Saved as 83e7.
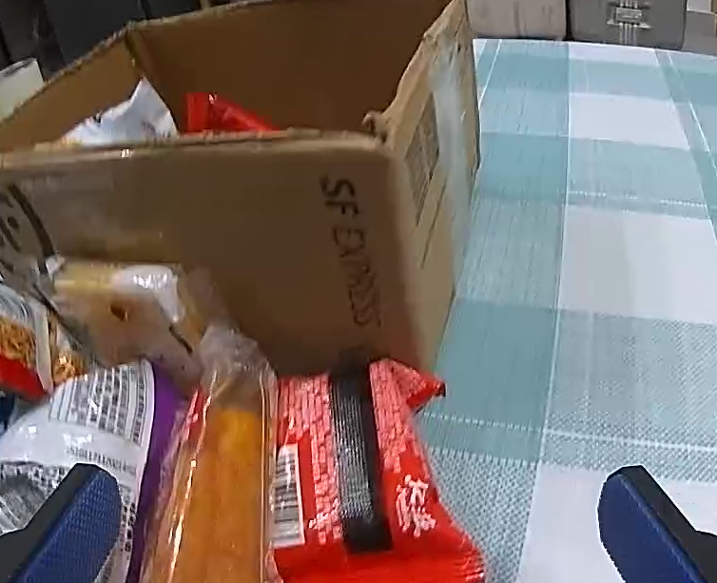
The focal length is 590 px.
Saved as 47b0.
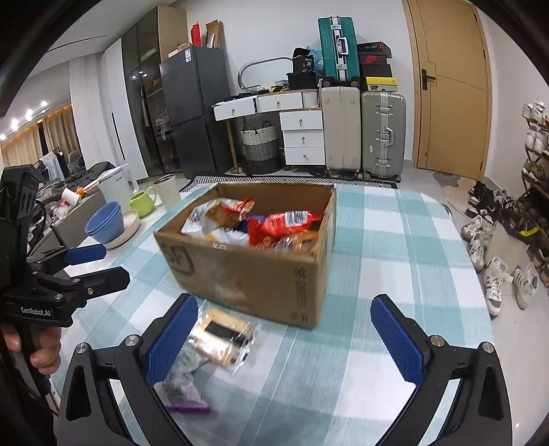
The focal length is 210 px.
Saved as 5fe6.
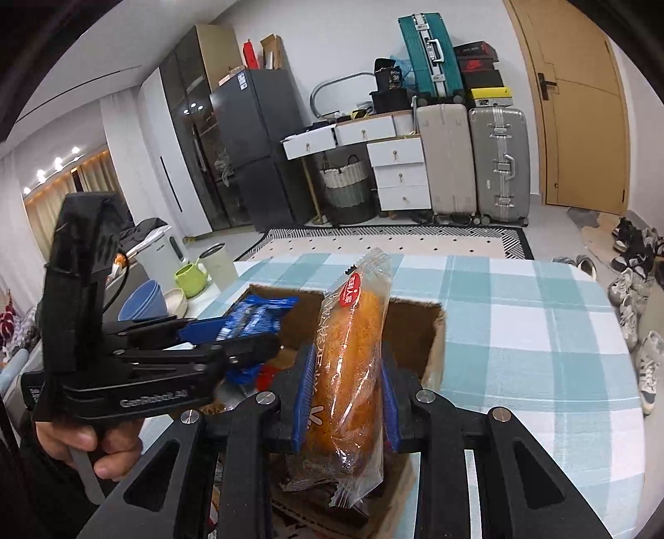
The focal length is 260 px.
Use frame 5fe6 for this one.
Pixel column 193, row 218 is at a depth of 342.0 centimeters.
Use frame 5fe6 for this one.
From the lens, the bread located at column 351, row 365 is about 10.1 centimeters away.
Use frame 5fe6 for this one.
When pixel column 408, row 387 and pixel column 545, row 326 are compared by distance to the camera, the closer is pixel column 408, row 387.
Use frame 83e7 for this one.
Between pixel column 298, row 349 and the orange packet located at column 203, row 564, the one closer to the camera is the orange packet located at column 203, row 564.
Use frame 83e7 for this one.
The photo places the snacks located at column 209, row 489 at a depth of 16.4 centimeters.
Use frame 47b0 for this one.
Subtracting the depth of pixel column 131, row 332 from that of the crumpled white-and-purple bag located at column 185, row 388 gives -6.3 centimeters.
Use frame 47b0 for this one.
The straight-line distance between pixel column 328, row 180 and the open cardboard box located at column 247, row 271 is 201.0 centimeters.
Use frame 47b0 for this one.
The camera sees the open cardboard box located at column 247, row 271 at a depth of 21.1 centimeters.
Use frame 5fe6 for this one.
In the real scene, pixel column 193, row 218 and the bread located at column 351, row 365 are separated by 423.6 centimeters, point to point.
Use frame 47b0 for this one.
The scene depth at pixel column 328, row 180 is 206.3 centimeters.
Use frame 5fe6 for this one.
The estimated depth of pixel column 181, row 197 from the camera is 322.5 centimeters.
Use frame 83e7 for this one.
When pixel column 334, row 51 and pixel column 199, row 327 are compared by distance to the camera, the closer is pixel column 199, row 327.
